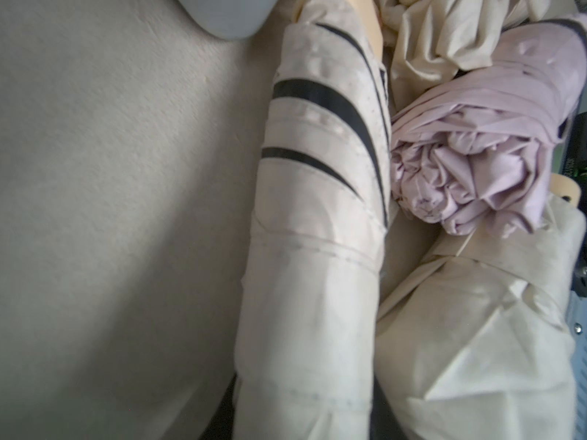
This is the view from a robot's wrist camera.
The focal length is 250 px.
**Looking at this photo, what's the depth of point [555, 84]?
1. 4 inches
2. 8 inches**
1

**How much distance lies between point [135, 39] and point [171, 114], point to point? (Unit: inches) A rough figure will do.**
1 inch.

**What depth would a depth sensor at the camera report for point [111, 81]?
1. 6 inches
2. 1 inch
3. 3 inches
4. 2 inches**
3

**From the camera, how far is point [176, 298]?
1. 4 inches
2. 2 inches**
1

